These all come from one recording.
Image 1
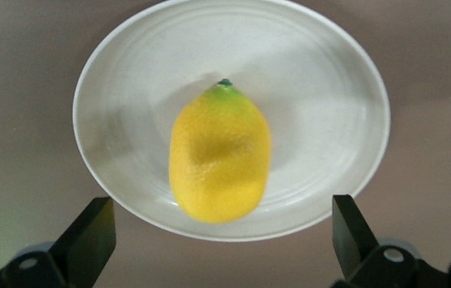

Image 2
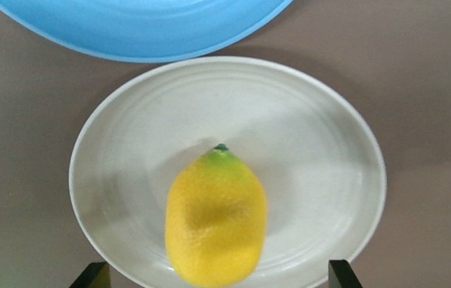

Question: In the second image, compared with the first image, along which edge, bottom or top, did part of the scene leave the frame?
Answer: bottom

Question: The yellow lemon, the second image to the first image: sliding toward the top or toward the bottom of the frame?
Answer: toward the top

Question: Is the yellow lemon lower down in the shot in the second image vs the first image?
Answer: yes

